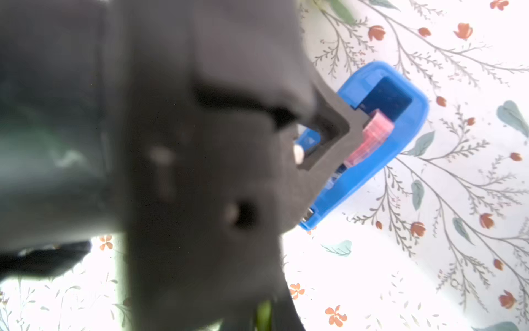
Q: If I wanted my jaws lined up with the tape seen at column 377, row 133, how far would I slide sideways?
A: Right 66 millimetres
Q: What's the forward offset of the tape seen at column 377, row 133 from the fingertips along the tool axis?
A: 42 millimetres
Q: Homework: in the wrist camera image, how far above or below the gripper axis is the tape seen at column 377, row 133?
A: Up 53 millimetres
